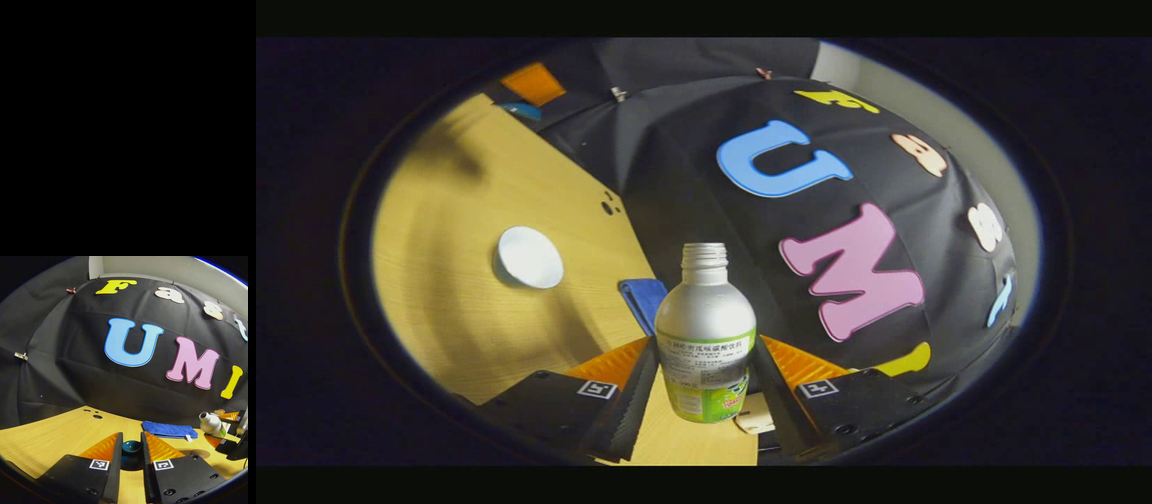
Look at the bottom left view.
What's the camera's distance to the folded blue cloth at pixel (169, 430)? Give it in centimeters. 50.6 cm
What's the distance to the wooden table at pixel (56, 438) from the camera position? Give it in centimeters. 24.2 cm
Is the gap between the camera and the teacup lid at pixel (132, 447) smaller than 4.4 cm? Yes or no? no
